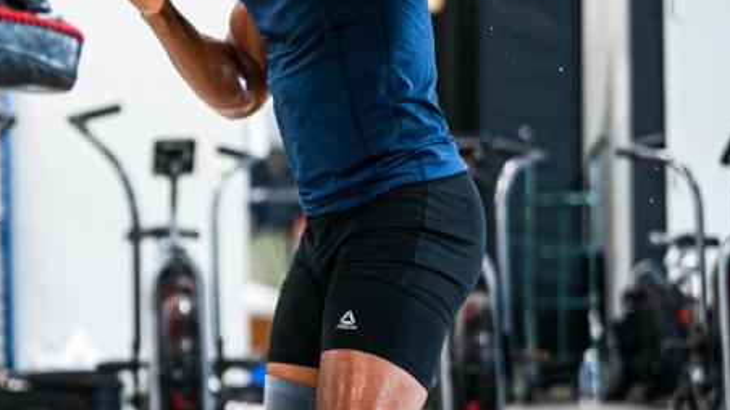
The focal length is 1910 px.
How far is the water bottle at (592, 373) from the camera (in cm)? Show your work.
Endpoints: (591, 343), (591, 402)
Actual size ≈ 33.2 cm
Size in the image = 402 - 343 = 59 px
Depth = focal length × actual size / size in the image = 1910 × 33.2 / 59 = 1074.8 cm
